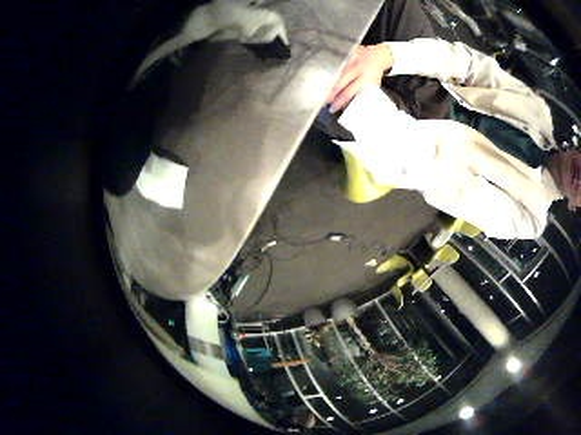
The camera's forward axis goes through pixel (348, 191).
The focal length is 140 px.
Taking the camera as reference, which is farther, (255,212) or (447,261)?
(447,261)

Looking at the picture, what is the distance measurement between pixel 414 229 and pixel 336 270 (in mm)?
1364

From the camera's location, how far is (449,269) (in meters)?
2.46

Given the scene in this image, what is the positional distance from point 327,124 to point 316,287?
2133 millimetres

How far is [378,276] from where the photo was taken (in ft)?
8.03

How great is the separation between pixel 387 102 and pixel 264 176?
0.22 metres

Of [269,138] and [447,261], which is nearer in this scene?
[269,138]

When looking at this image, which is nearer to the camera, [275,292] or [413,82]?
[413,82]

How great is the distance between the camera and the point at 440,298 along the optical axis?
9.030ft

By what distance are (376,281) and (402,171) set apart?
10.276 feet

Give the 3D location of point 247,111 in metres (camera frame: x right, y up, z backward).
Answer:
(-0.059, 0.047, -0.060)

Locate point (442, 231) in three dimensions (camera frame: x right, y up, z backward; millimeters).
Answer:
(2130, -900, -2650)

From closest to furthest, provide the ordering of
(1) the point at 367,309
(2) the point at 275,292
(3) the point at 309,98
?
1. (3) the point at 309,98
2. (2) the point at 275,292
3. (1) the point at 367,309

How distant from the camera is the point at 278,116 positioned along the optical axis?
0.231 ft

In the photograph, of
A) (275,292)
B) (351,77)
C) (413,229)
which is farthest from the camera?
(413,229)

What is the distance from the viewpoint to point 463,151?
0.701 ft

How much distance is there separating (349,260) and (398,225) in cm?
78.7

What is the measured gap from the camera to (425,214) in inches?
77.52

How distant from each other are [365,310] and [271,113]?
13.428ft

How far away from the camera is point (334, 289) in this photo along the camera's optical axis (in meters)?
1.96

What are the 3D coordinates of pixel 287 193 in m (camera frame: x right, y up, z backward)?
(-0.415, -0.010, -0.888)

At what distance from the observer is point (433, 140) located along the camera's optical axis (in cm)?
20.7

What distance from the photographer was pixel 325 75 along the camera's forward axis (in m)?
0.07
